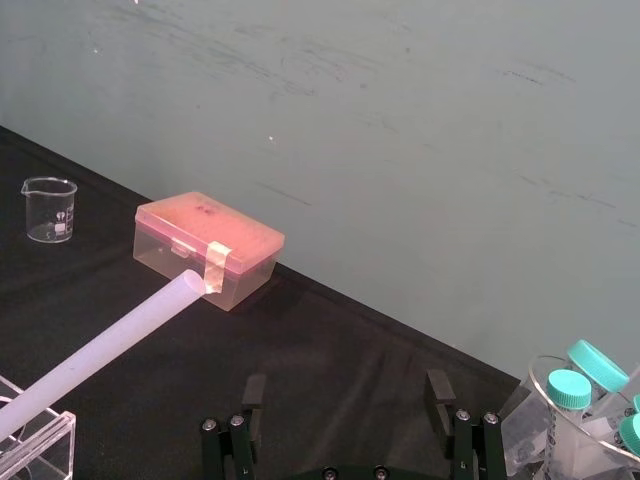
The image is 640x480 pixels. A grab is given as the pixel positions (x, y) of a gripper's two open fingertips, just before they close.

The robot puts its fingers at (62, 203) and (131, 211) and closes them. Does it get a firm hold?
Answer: No

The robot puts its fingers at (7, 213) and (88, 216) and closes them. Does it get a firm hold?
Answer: Yes

